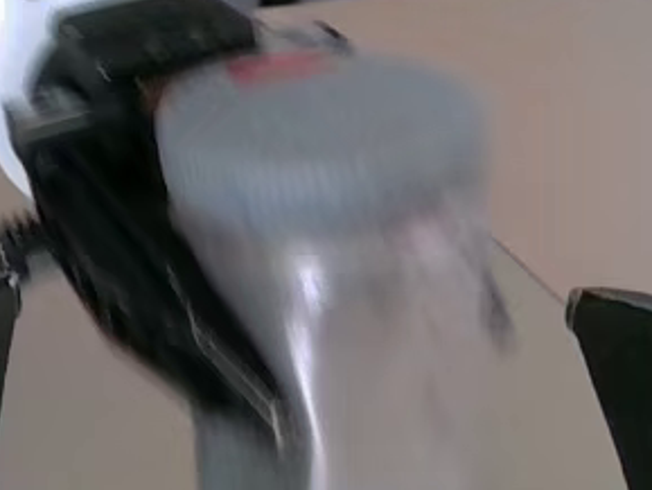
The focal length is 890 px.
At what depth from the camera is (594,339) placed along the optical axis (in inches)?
4.06

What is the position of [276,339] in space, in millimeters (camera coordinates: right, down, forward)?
(-8, 14, 133)

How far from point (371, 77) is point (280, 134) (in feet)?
0.079

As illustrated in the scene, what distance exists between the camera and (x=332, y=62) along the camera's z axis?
0.151 meters

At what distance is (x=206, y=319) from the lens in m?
0.139

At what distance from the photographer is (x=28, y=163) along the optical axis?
17.4 centimetres

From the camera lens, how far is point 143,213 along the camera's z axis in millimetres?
158

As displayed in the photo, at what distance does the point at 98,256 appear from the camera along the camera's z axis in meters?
0.154

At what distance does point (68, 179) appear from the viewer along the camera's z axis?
167mm

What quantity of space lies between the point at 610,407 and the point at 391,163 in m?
0.045

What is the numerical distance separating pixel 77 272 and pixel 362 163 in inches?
2.47

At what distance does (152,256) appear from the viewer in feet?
0.486

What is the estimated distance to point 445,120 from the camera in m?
0.138

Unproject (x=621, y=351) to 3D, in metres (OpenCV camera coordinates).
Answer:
(0.031, 0.011, 0.098)

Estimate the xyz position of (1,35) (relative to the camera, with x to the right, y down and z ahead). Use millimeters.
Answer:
(-72, -47, 190)
